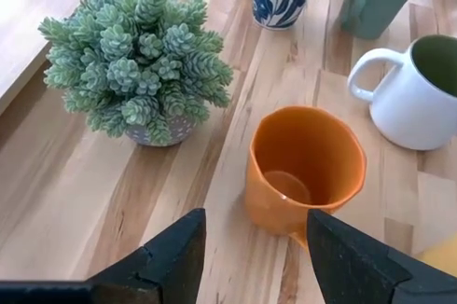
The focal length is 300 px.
If a printer prints this photo starting from its bottom edge, which of the orange mug @ (307, 161) or the handle @ (381, 54) gets printed first?
the orange mug

Suppose a calibration error shifted a marker from the orange mug @ (307, 161) to the handle @ (381, 54). In which direction is the shift, left or right?
right

For a viewer looking at a mirror reflection of this photo, which item sits on the left-hand side, the orange mug @ (307, 161) or the handle @ (381, 54)?
the handle

